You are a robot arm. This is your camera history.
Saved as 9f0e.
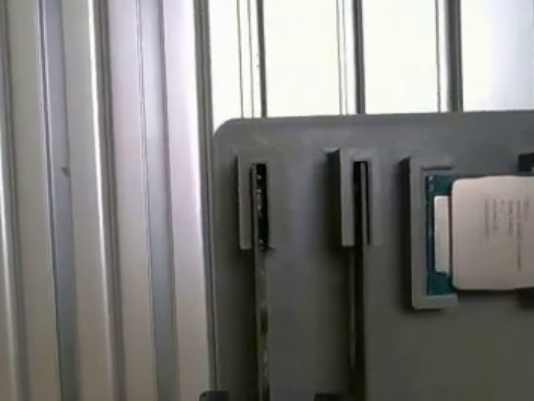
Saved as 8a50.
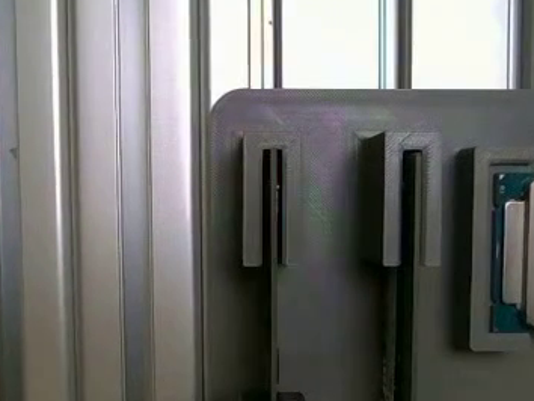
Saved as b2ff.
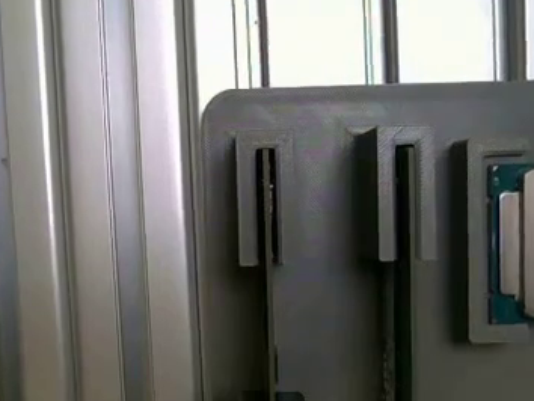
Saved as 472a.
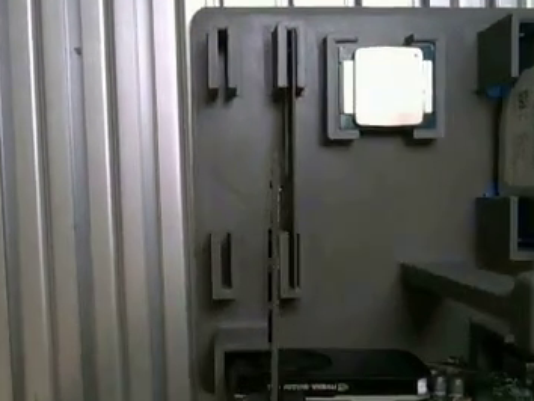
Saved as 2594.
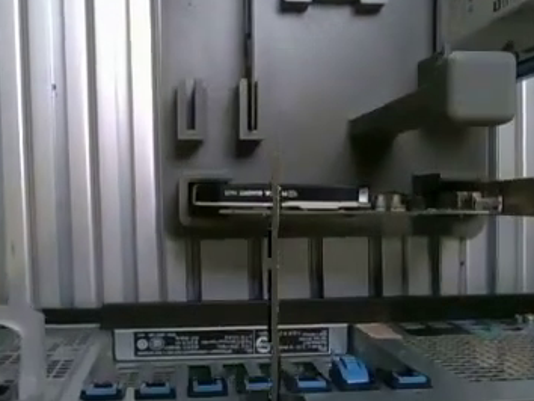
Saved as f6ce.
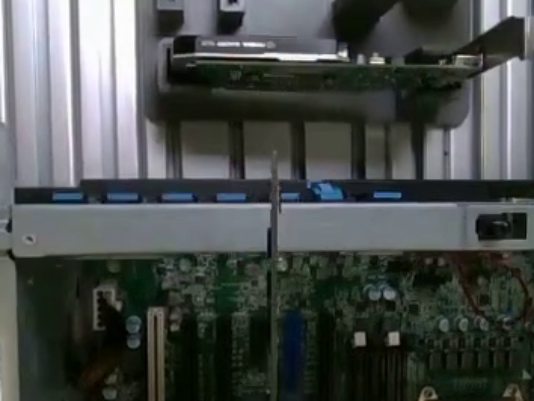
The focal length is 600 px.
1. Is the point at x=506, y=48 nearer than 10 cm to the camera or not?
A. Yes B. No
B
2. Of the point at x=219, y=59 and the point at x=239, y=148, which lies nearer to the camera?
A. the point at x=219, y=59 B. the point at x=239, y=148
A
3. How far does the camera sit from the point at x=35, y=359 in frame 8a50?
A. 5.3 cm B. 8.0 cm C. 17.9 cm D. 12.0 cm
C
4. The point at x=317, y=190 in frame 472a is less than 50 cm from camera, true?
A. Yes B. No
A
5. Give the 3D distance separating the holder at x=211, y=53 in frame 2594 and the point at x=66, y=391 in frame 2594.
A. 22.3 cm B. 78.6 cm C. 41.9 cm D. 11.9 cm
A
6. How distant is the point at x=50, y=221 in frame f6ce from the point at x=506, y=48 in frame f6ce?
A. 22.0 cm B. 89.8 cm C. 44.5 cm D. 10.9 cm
A
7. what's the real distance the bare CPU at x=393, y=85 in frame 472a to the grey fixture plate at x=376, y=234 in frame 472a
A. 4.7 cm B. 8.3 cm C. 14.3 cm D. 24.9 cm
B
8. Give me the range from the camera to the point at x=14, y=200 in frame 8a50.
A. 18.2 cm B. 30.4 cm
A
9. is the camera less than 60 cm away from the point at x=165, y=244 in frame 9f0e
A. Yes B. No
A
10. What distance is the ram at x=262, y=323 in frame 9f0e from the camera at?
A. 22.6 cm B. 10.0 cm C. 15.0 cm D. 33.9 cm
A
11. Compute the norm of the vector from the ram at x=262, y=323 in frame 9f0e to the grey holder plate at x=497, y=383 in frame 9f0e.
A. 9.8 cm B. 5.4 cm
A
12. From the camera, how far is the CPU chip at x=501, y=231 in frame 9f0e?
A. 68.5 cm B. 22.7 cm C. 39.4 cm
B
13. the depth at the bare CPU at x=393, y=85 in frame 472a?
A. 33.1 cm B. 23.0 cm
A
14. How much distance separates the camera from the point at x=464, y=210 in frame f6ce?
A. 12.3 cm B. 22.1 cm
B
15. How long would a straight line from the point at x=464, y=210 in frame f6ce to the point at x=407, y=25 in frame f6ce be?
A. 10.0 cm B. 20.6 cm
B
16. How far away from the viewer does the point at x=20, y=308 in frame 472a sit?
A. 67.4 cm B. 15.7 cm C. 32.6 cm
C
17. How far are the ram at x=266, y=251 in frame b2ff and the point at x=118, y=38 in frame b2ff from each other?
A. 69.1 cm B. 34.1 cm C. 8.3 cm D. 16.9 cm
C
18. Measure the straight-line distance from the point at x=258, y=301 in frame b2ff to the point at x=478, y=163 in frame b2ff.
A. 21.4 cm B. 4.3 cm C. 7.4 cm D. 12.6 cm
C
